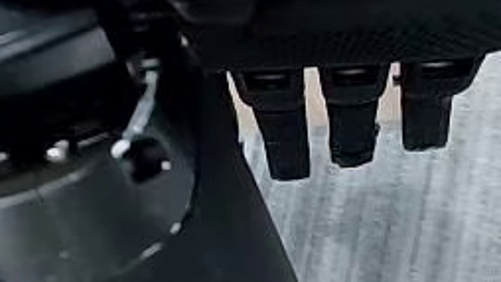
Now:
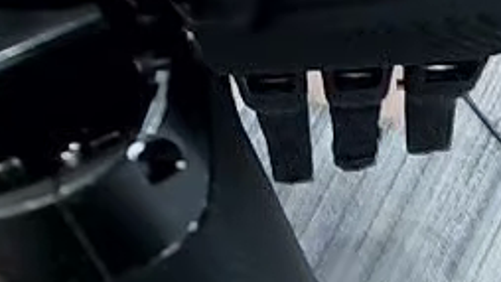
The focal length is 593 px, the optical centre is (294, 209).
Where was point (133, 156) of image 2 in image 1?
moved
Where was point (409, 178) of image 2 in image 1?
[445, 164]
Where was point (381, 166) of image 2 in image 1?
[413, 166]
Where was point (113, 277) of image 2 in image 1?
on the gripper
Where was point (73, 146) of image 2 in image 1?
on the gripper
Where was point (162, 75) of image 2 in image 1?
on the gripper
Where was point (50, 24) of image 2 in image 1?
on the gripper
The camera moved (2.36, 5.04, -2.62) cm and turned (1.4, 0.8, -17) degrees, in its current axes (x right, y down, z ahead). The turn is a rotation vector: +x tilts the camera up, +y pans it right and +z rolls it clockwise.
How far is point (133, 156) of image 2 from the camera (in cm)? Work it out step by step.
In image 1: it moved, so can't triangulate
Depth ≈ 6.2 cm
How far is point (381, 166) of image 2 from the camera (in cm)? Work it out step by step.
In image 1: (413, 166)
Lens distortion: small
With the camera's turn undone = (413, 166) rotated by (-1.4, -0.8, 17) degrees = (410, 216)
Shift in y = 216 − 166 = 50 px
Pixels from centre = 216 − 209 = 7 px
Depth = (focal length × move down − pixels from centre × move ahead) / shift = (593 × 5.04 − 7 × (-2.62)) / 50 = (2988.72 − (-18.34)) / 50 = 3007.06 / 50 = 60.1 cm
